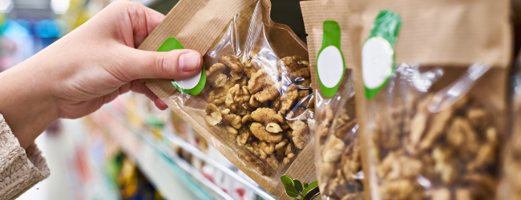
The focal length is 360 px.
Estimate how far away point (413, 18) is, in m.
0.23
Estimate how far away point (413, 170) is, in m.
0.23
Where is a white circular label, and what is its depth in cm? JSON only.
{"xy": [376, 62], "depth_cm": 25.2}
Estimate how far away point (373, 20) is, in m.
0.25
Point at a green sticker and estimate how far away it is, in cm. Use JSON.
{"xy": [380, 53], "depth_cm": 25.0}
